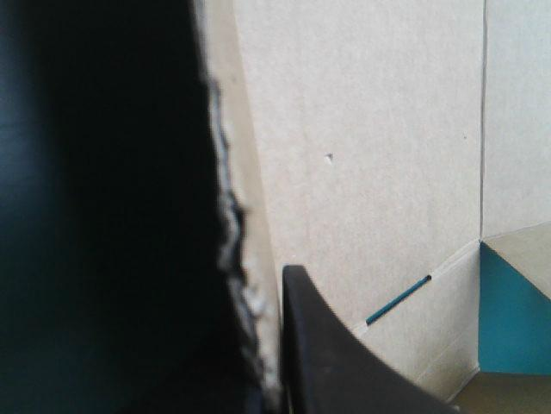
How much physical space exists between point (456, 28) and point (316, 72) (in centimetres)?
10.8

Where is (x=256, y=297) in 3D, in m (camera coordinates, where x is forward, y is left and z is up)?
(0.097, 0.004, -0.025)

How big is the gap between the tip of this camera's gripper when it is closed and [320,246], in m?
0.076

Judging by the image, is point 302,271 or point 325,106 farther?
point 325,106

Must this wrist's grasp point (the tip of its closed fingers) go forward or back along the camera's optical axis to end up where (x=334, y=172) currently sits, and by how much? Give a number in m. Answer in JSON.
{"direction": "forward", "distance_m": 0.073}

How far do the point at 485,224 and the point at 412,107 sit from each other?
0.117 m

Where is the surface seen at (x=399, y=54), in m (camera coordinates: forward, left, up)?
(0.211, -0.063, 0.065)

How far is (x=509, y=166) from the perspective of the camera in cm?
29.8

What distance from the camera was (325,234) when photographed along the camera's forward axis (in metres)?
0.194

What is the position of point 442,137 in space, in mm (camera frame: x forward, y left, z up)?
(244, -97, 28)

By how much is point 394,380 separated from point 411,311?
19.8cm

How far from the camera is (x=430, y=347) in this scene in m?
0.266

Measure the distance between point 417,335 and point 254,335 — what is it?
8.06 inches

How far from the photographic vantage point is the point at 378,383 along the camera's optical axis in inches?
2.55

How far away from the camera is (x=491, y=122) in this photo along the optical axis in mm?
274

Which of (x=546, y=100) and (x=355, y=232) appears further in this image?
(x=546, y=100)

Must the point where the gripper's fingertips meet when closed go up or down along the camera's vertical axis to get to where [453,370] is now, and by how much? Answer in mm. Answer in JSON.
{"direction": "down", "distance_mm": 91}

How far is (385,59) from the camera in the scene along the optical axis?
0.206m

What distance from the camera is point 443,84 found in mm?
237

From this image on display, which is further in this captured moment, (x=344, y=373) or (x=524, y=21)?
(x=524, y=21)

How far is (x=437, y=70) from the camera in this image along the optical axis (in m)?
0.231

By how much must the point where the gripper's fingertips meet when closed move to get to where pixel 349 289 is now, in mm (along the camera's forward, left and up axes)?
(90, -37, -19)

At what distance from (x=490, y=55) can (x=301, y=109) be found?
0.155 m

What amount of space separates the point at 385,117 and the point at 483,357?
198mm

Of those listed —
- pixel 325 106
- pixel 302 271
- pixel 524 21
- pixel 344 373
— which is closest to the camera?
pixel 344 373

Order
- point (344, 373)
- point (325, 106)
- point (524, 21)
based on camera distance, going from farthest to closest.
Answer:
point (524, 21) > point (325, 106) > point (344, 373)

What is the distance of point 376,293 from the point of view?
0.737 feet
